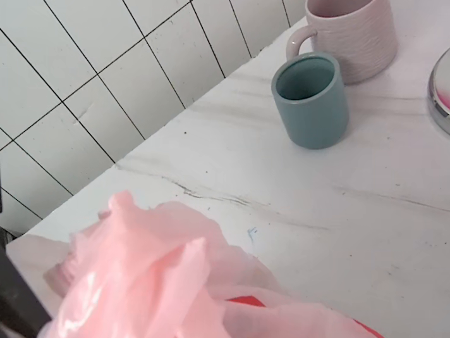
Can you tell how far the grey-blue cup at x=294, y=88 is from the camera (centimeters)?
48.2 cm.
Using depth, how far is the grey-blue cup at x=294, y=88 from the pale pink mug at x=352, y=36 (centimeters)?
8.4 cm.
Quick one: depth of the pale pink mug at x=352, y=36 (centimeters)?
47.5 cm.
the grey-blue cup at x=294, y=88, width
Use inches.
2.8 in.
